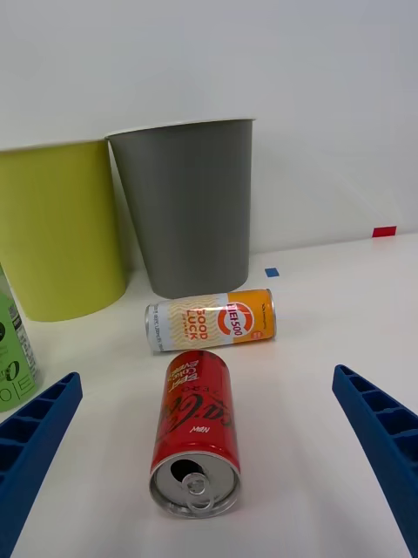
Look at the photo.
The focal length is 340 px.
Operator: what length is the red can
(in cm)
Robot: Probably 10.9 cm.
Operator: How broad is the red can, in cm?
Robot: I'd put it at 4.8 cm.
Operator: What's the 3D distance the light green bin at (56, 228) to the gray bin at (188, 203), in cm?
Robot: I'd say 16.9 cm.
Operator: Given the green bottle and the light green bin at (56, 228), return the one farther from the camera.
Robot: That's the light green bin.
